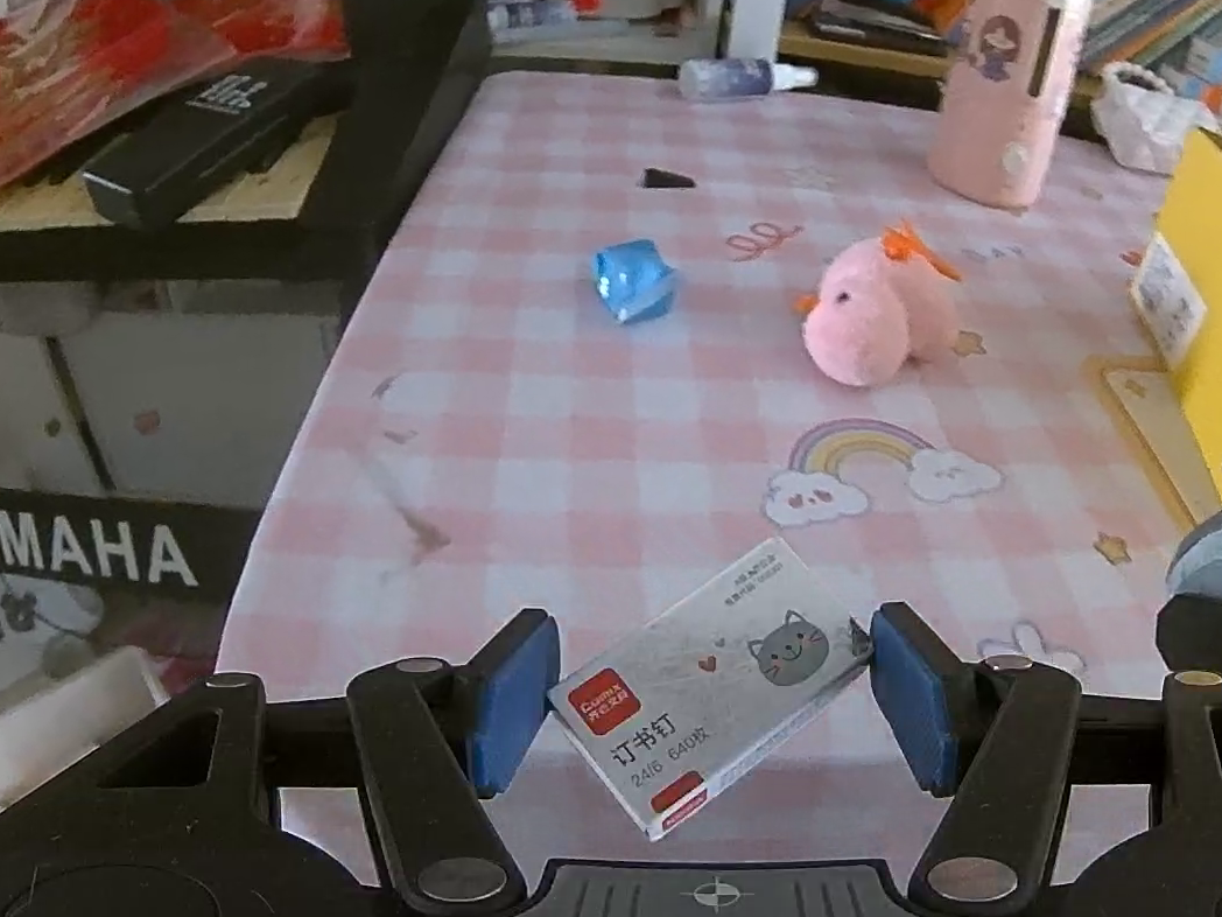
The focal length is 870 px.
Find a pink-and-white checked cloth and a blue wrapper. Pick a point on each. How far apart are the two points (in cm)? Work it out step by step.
Pink-and-white checked cloth: at (499, 448), depth ≈ 32.8 cm
Blue wrapper: at (636, 286), depth ≈ 39.8 cm
Offset in the image plane ≈ 8.5 cm
Depth offset = 39.8 − 32.8 = 7.0 cm
Distance = √(offset in the image plane² + depth offset²) = √(8.5² + 7.0²) = 11.0 cm
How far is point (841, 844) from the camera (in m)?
0.248
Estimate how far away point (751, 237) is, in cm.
48.5
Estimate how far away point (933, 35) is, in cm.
73.1
